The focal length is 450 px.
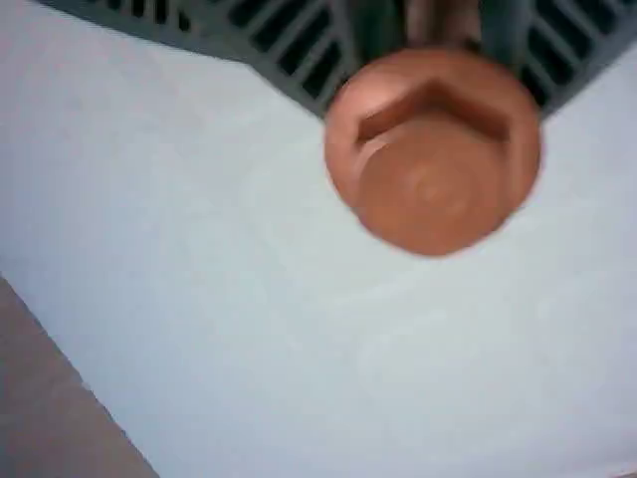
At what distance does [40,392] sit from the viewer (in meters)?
0.196

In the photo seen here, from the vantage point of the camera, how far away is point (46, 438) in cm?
18.9
